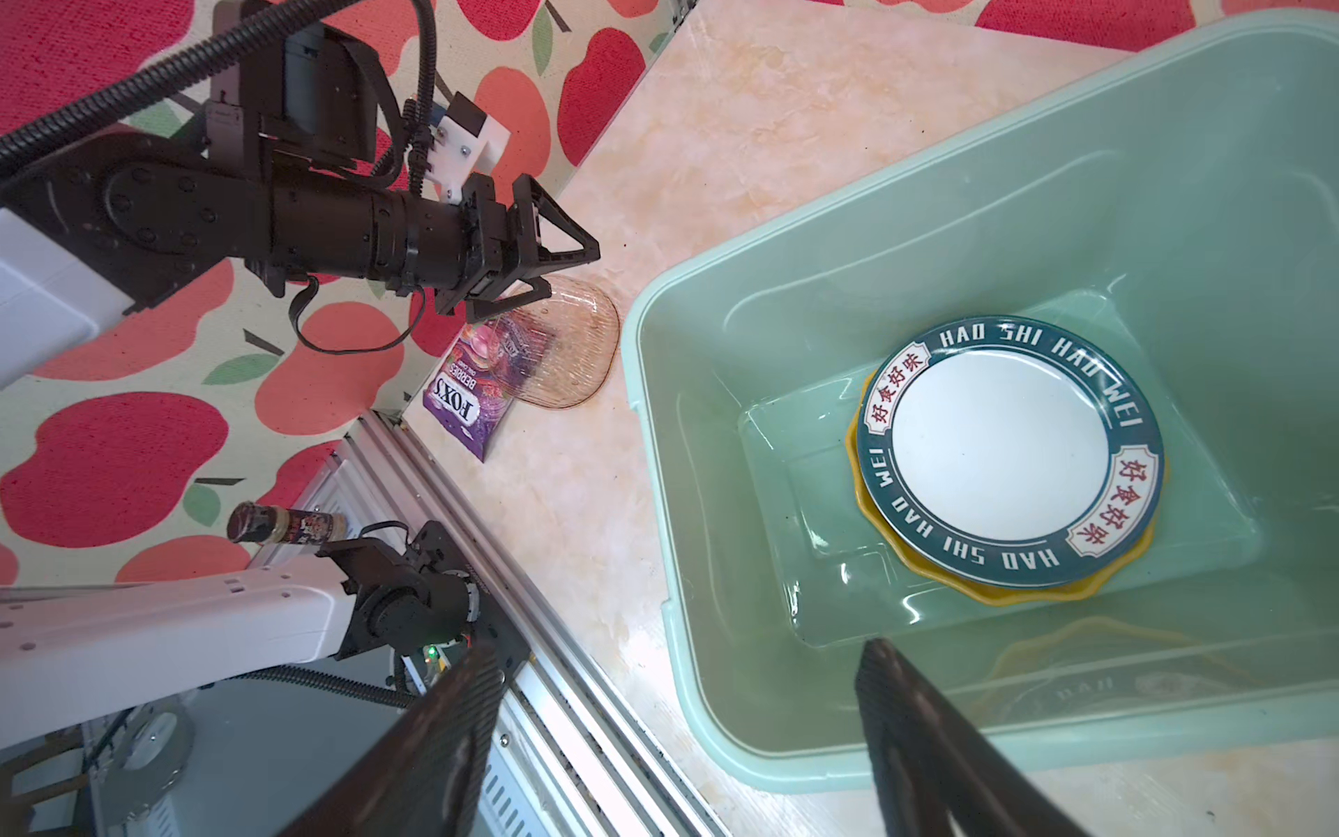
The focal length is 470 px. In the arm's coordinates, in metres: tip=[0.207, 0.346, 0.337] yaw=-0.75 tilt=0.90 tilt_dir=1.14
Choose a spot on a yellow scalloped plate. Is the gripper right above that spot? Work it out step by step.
Yellow scalloped plate: at (1015, 596)
Where the gripper would land: (819, 613)
Gap right in the image ≈ 0.129 m
Gap up in the image ≈ 0.011 m
Image right, in the arm's axes = (cos(yaw), sin(yaw)) = (cos(-0.75), sin(-0.75)) = (0.732, -0.682)
Image up, in the arm's axes = (-sin(yaw), cos(yaw)) = (0.682, 0.732)
Move = gap right · image right + gap up · image up = 0.129 · (0.732, -0.682) + 0.011 · (0.682, 0.732) = (0.102, -0.080) m
New position = tip + move = (0.207, 0.346) + (0.102, -0.080) = (0.309, 0.266) m
Length of the move = √(0.102² + (-0.080)²) = 0.130 m
Lined up (within 0.02 m)? 0.130 ≥ 0.02, so no
